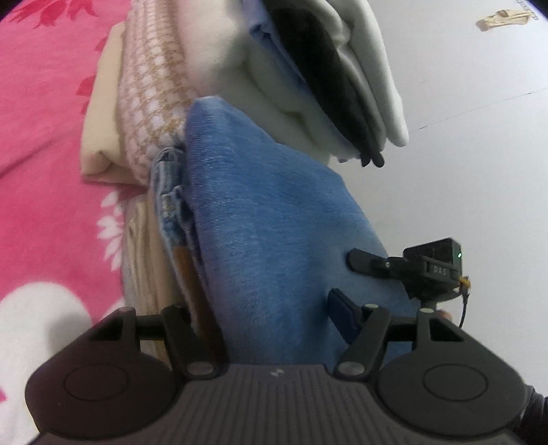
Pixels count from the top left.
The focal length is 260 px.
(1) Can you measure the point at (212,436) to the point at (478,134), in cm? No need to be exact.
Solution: 108 cm
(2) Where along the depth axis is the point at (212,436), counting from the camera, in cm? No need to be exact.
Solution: 4 cm
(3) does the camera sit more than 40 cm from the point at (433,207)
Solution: Yes
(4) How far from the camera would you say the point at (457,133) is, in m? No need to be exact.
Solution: 0.74 m
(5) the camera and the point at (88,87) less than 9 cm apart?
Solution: No
